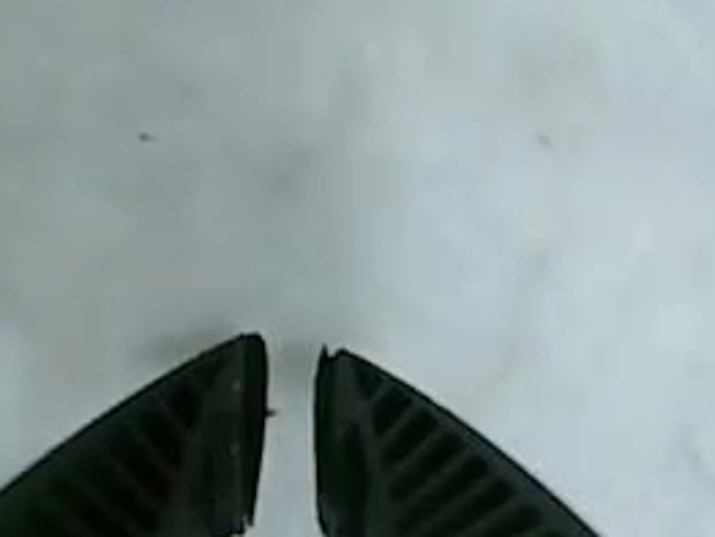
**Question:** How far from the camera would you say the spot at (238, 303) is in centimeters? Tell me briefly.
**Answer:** In camera coordinates, the spot at (238, 303) has a depth of 12.8 centimetres.

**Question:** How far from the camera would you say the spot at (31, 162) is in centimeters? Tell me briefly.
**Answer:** In camera coordinates, the spot at (31, 162) has a depth of 12.2 centimetres.

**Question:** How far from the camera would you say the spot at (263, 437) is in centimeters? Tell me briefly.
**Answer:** In camera coordinates, the spot at (263, 437) has a depth of 13.3 centimetres.

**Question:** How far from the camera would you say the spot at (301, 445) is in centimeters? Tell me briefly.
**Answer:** In camera coordinates, the spot at (301, 445) has a depth of 13.6 centimetres.

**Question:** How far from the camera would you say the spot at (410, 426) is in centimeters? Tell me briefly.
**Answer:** In camera coordinates, the spot at (410, 426) has a depth of 11.9 centimetres.

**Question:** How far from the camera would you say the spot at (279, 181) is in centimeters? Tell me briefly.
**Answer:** In camera coordinates, the spot at (279, 181) has a depth of 12.2 centimetres.

